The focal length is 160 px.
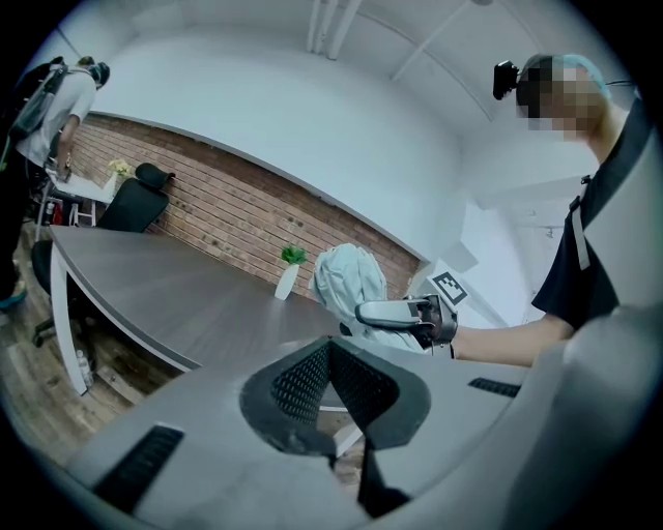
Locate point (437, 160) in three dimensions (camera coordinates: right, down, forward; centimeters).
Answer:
(104.0, -99.4, 120.3)

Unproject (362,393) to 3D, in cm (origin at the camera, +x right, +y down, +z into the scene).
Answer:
(1.7, 7.4, 7.1)

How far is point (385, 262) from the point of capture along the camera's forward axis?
1234 mm

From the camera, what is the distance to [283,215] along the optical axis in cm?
99.4

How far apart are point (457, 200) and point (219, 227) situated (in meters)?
1.905

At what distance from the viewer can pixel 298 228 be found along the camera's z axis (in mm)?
1028

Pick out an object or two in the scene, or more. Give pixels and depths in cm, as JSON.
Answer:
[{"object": "umbrella", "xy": [350, 282], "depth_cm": 20.6}]

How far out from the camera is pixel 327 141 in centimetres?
91.3

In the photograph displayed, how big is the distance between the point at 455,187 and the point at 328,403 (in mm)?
1882

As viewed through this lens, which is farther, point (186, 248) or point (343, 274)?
point (186, 248)

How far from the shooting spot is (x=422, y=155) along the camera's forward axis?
1144mm

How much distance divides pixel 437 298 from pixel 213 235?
115.8 centimetres

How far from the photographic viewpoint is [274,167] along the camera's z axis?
84.9 centimetres

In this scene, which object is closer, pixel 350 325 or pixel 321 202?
pixel 350 325

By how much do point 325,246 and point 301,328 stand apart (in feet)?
2.066

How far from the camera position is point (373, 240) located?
3.904ft

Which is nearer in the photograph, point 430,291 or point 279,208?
point 430,291

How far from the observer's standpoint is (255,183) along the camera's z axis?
0.925 m
